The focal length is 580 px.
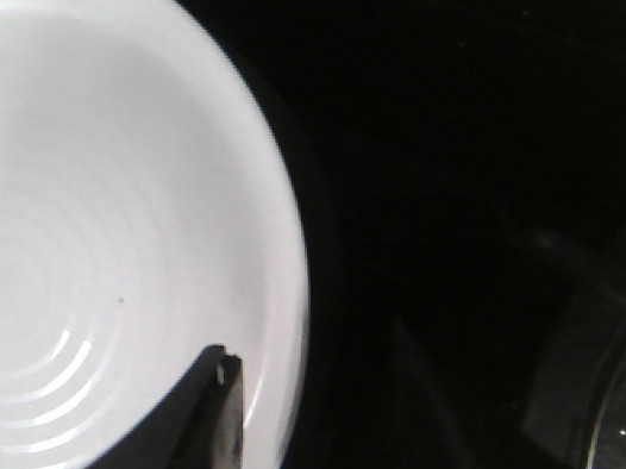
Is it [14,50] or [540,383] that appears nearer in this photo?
[540,383]

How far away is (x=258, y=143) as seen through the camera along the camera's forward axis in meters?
0.13

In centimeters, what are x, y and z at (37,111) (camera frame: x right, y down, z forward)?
(-7.5, -3.3, 15.8)

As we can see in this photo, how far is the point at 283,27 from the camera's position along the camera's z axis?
0.489ft

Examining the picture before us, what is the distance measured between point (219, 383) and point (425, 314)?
2.32 inches

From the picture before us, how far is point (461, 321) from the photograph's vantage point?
137mm

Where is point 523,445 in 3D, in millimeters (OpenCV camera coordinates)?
(27, 27, 77)

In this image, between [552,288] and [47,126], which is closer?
[552,288]

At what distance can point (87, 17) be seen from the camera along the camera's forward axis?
144mm

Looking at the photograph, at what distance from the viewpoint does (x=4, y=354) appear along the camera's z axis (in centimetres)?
16.2

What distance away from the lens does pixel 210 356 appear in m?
0.11

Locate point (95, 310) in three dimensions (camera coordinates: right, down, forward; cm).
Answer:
(-5.8, 2.0, 15.5)

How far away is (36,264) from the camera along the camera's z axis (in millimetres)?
159

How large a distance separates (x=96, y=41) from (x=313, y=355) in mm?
95

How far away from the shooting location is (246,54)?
151 mm

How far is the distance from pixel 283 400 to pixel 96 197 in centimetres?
7.4

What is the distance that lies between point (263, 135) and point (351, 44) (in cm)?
3.7

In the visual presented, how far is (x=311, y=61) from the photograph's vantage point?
147 millimetres

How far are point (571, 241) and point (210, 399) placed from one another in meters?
0.09

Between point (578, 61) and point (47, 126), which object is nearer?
point (578, 61)

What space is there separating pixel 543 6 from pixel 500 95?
0.02m
